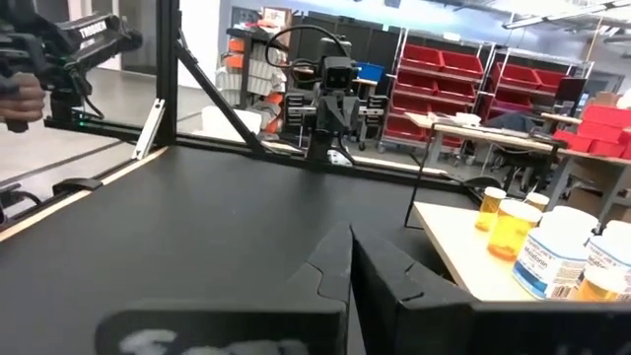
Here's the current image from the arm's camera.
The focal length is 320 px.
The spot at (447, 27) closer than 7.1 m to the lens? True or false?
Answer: True.
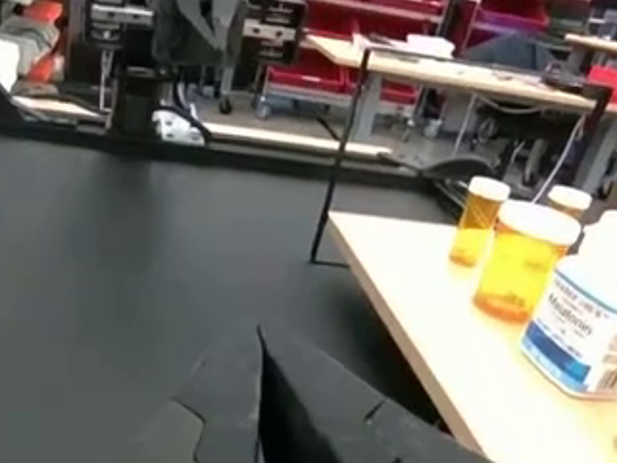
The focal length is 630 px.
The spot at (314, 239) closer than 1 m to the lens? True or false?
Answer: True.
